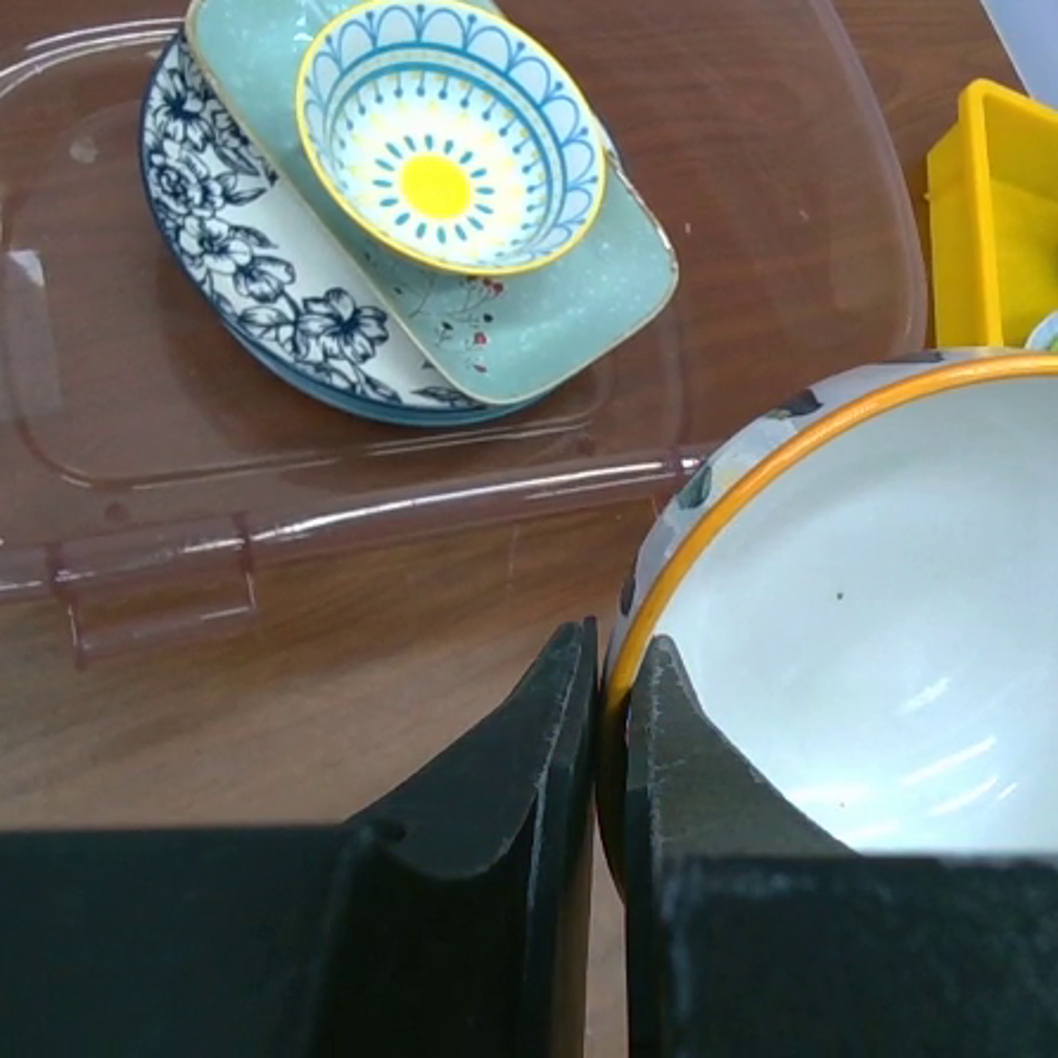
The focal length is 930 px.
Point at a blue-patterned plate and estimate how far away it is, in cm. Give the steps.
Pixel: (252, 245)
Opposite edges: (143, 116), (430, 426)
Size in pixels = sqrt((430 - 143)^2 + (426 - 116)^2) = 422 px
Actual size: about 16.2 cm
Distance from the camera = focal length * actual size / size in pixels = 930 * 16.2 / 422 = 35.7 cm
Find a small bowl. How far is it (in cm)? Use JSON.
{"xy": [447, 131], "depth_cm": 40.7}
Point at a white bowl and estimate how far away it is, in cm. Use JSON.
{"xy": [1011, 601], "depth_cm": 16.4}
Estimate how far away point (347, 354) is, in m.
0.384
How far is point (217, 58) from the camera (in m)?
0.370
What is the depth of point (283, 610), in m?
0.390
